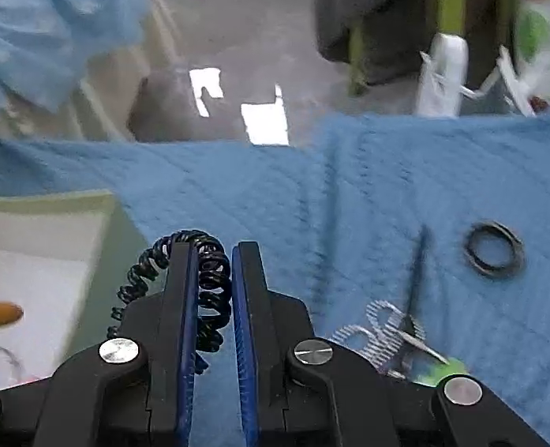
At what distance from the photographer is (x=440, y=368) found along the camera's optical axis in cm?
31.0

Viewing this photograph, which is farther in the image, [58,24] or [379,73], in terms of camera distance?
[379,73]

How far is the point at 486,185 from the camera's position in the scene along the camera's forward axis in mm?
394

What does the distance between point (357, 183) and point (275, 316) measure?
31.8cm

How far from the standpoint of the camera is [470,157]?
1.347 feet

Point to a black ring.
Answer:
(494,249)

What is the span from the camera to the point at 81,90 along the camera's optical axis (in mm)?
701

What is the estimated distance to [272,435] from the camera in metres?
0.074

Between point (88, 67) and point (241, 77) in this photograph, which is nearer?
point (88, 67)

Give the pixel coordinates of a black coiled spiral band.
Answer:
(204, 292)

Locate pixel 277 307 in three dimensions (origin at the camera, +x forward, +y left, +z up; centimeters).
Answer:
(10.2, -0.1, -1.8)

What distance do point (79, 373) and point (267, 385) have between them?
0.032m

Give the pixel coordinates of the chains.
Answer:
(402, 336)

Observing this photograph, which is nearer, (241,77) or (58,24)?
(58,24)

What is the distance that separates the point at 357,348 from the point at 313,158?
0.171 meters

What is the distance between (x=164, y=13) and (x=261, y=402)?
3.249 ft

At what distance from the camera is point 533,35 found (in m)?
0.734

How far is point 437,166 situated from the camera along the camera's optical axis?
0.410 m

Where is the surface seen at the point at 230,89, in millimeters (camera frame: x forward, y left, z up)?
(1121, 106, 318)

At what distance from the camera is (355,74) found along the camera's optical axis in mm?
993
